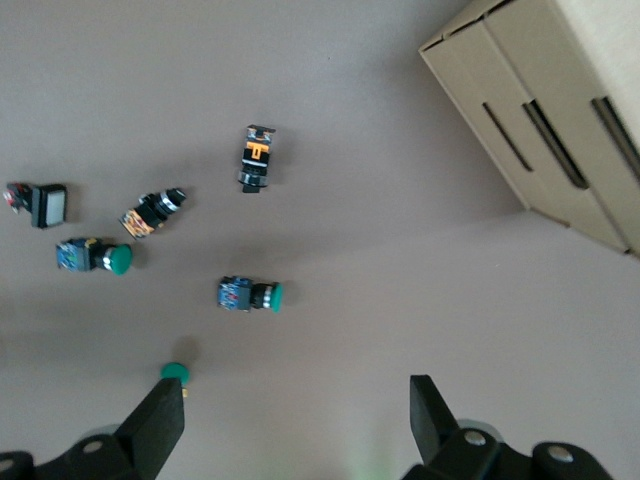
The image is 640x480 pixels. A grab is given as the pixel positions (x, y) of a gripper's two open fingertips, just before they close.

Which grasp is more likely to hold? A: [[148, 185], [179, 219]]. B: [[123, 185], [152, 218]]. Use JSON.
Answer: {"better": "A", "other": "finger_hits_object"}

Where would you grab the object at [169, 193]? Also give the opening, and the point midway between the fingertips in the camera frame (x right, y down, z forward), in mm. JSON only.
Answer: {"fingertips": [[139, 190], [174, 226]], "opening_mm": 59, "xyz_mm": [-202, -40, 471]}

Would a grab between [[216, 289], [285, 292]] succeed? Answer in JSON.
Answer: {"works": true}

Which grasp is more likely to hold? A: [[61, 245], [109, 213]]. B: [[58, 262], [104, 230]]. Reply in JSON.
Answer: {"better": "B", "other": "slips"}

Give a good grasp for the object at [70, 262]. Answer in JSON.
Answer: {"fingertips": [[97, 230], [100, 273]]}

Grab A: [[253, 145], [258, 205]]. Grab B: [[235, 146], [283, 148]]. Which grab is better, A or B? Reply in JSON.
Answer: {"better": "B", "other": "finger_hits_object"}

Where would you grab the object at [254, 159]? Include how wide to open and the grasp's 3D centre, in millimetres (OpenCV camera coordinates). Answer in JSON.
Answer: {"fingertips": [[237, 155], [278, 163]], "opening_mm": 49, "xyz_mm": [-76, -96, 454]}

